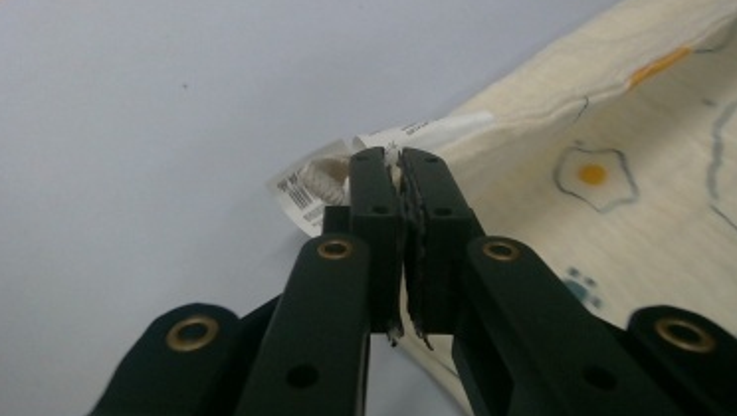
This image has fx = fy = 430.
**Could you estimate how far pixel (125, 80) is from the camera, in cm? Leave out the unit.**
20.2

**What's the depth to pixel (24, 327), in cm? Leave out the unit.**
15.3

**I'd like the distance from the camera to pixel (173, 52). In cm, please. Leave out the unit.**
20.8

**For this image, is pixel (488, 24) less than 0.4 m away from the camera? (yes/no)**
yes

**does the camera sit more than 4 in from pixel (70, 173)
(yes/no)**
yes

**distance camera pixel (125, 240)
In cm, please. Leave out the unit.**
16.6

